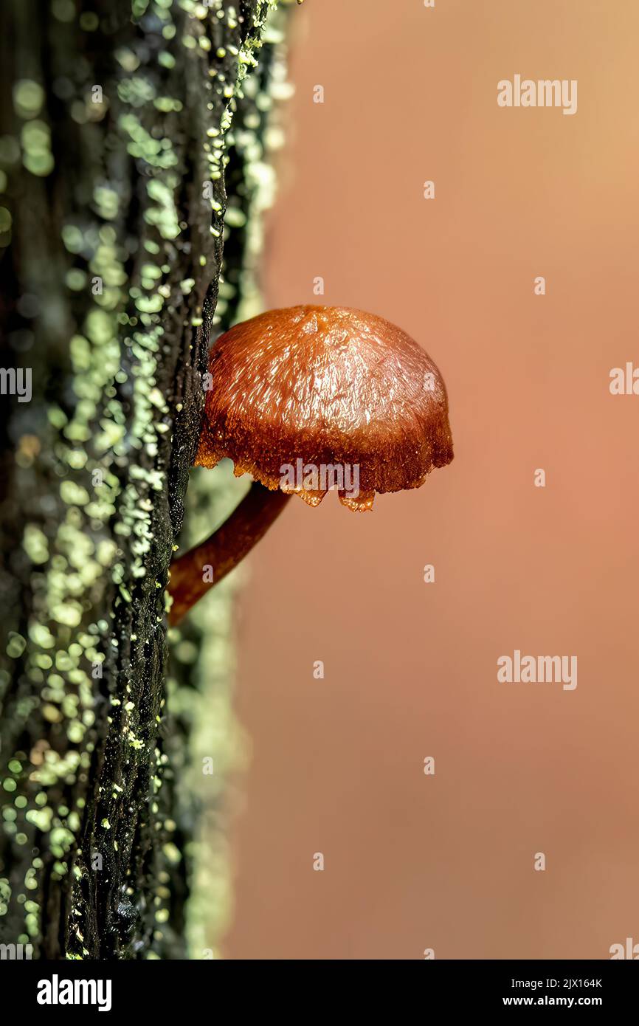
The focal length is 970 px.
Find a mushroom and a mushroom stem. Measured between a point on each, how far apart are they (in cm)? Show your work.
Mushroom: at (311, 423), depth ≈ 5.0 cm
Mushroom stem: at (223, 548), depth ≈ 6.1 cm
Offset across the image ≈ 0.9 cm
Depth offset = 6.1 − 5.0 = 1.1 cm
Distance = √(offset across the image² + depth offset²) = √(0.9² + 1.1²) = 1.4 cm
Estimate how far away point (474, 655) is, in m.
0.084
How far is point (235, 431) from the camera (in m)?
0.052
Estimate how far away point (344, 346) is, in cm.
5.2
